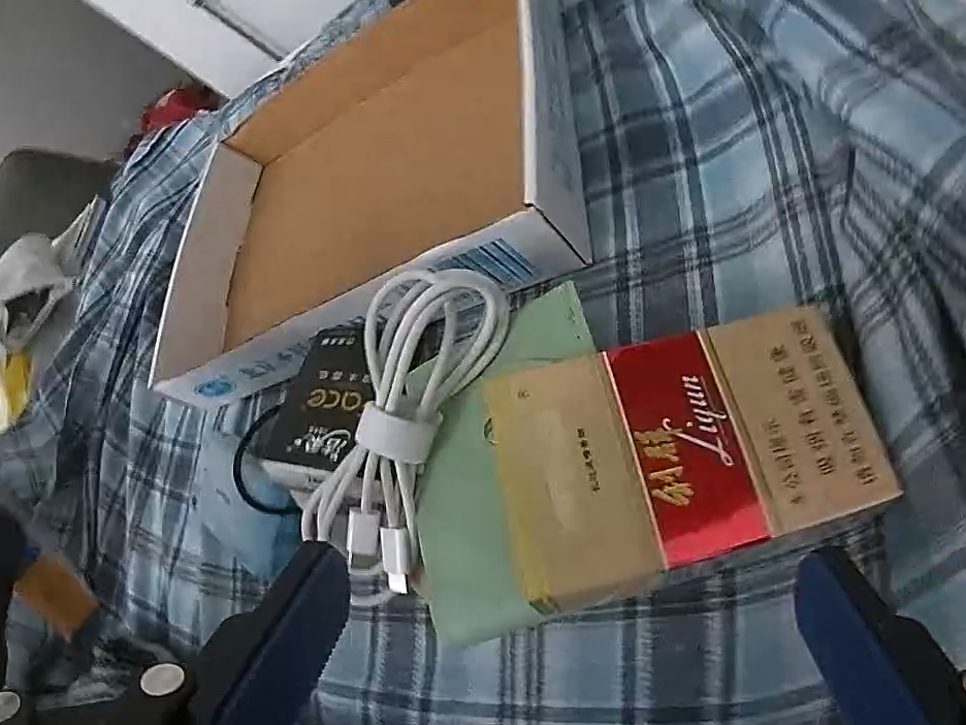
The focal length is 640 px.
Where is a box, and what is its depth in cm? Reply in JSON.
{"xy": [649, 460], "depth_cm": 14.5}
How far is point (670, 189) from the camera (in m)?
0.218
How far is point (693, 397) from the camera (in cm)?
14.9
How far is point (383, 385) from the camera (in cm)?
18.4
